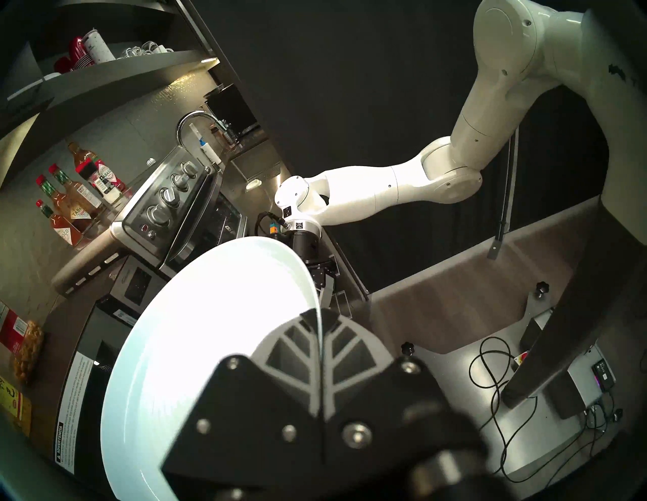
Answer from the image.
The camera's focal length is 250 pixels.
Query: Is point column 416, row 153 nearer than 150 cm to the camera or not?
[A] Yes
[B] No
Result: A
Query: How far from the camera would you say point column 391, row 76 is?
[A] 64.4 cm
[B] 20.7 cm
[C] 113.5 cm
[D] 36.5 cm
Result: A
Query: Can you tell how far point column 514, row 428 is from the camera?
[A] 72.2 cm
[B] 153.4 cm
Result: A
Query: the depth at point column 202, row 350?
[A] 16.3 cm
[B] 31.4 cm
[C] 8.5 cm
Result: A
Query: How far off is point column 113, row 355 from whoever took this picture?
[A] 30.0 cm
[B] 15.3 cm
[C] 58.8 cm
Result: A
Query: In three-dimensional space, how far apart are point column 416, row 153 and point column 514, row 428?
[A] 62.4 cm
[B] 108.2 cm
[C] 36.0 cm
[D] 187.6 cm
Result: B
